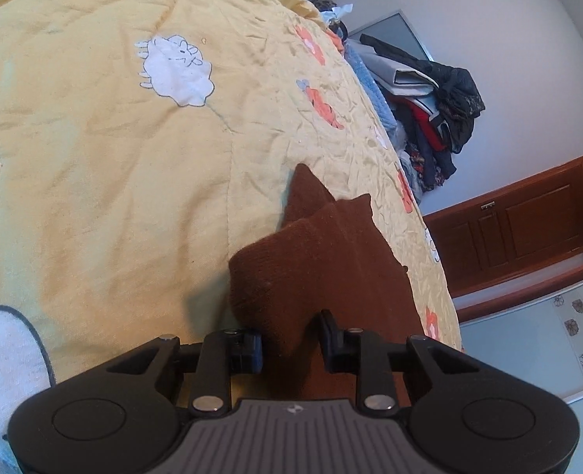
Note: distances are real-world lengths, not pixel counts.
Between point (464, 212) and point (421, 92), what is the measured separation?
4.154 feet

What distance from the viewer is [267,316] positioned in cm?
11.9

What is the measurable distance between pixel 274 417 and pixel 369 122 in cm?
54.7

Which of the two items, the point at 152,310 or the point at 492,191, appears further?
the point at 492,191

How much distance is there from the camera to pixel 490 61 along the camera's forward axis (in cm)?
175.5

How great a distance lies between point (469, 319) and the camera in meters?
1.484

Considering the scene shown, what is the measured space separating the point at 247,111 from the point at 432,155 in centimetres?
210.2

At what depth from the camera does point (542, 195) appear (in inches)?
76.39

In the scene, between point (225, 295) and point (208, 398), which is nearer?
point (208, 398)

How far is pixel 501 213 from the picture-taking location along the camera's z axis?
86.52 inches

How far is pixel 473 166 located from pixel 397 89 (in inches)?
45.59

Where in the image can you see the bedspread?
[122, 182]

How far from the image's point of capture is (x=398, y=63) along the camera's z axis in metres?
1.553

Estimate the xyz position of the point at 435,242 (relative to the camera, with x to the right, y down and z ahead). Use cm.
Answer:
(137.2, 4.2, 255.0)

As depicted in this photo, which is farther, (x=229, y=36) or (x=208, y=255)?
(x=229, y=36)

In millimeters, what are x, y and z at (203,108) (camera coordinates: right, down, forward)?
(-53, -78, 160)

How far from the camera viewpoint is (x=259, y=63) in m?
0.235

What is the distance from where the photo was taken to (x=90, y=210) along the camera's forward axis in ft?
0.303

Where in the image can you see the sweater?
[318,260]
